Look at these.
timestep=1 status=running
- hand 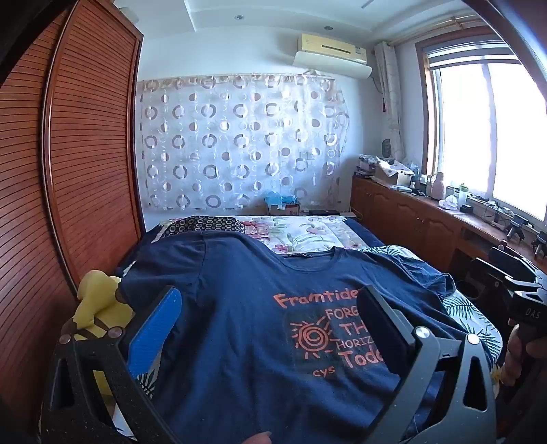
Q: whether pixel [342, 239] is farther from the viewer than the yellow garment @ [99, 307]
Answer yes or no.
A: Yes
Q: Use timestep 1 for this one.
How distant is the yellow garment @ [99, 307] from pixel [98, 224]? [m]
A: 0.54 meters
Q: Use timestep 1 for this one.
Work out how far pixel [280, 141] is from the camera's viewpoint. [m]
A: 1.94 meters
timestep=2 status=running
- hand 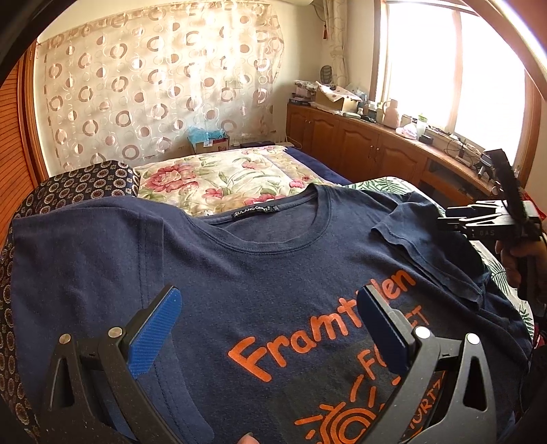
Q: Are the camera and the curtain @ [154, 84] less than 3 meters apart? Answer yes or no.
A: Yes
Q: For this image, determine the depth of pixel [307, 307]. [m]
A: 0.16 meters
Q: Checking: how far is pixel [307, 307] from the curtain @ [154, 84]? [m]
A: 1.81 meters
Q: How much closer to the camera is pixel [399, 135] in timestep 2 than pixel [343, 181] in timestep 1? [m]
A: 1.12 meters
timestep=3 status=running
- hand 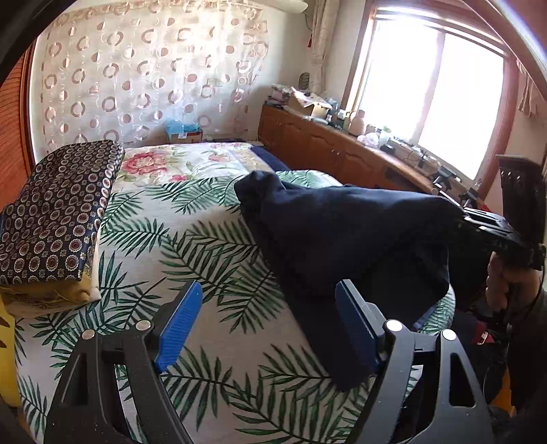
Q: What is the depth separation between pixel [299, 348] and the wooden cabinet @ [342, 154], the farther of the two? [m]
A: 1.17 meters
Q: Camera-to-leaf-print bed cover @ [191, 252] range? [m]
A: 0.24 meters
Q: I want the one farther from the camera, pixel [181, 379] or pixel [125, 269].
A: Pixel [125, 269]
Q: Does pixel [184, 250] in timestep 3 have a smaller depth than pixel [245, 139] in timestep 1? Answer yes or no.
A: Yes
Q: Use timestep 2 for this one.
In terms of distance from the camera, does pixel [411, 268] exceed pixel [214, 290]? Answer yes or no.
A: Yes
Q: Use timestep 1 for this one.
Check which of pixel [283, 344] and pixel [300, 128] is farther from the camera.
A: Pixel [300, 128]
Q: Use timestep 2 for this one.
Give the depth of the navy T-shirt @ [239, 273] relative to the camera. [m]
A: 0.19 meters
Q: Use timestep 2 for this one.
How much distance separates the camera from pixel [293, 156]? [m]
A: 1.18 meters
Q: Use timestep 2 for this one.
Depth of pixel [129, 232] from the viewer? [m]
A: 0.14 meters
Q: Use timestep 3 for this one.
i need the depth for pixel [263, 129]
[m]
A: 2.02 meters
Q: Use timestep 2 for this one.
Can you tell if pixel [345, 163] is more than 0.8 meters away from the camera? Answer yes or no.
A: Yes
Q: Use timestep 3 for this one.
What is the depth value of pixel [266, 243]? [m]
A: 0.27 meters
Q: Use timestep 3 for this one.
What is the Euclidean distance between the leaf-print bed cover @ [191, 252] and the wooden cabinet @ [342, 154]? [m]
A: 1.38 meters
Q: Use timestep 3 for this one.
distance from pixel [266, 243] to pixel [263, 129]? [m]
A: 2.04 meters
